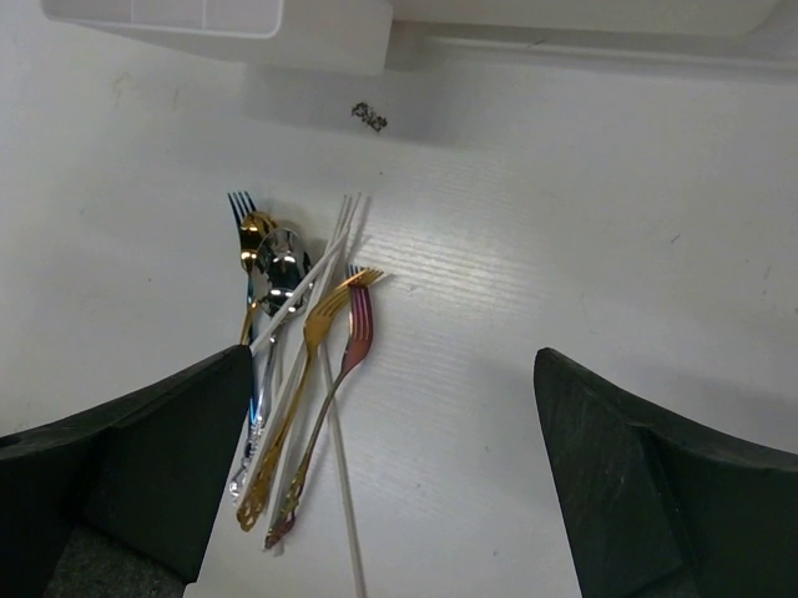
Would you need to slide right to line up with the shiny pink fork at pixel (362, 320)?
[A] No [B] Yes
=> A
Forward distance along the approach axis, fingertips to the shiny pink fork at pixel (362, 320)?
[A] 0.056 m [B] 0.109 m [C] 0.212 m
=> B
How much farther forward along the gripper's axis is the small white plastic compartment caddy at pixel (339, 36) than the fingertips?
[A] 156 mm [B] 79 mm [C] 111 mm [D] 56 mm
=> A
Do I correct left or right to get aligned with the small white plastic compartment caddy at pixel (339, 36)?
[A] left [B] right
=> A
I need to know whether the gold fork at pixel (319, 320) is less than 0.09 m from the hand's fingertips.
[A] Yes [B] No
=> B
